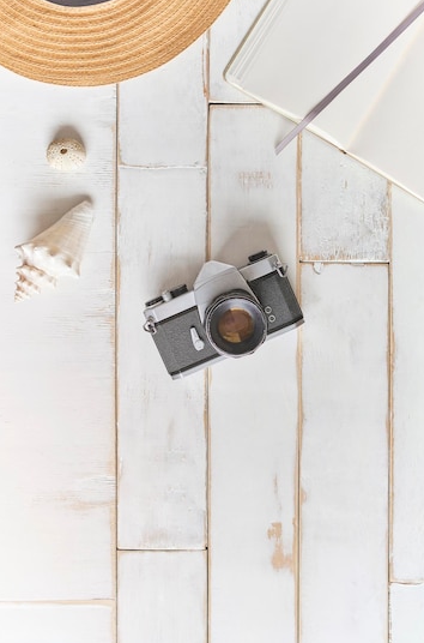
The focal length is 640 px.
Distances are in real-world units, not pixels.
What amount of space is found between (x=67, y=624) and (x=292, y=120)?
0.84m

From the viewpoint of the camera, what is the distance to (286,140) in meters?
0.95

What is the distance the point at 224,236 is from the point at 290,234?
0.10m

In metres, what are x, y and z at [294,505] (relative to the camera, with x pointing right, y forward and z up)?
(0.13, 0.99, -0.28)

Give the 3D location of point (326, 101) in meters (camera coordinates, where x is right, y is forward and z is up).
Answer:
(0.17, 0.93, 0.32)

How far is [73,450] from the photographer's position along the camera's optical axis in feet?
3.26

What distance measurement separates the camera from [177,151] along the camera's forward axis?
0.97 meters

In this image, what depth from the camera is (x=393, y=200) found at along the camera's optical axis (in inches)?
38.2

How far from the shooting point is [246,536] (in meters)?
0.99

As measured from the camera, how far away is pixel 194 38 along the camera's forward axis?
904 mm

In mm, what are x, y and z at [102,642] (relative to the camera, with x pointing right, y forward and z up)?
(-169, 1011, -494)

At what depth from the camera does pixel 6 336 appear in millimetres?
988

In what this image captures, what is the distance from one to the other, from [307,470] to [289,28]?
66 cm

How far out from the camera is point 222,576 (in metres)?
1.00

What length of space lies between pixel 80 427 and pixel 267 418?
286 mm

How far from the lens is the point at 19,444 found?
994 mm

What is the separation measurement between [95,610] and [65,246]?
558mm

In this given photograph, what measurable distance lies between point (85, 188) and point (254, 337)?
1.13 ft
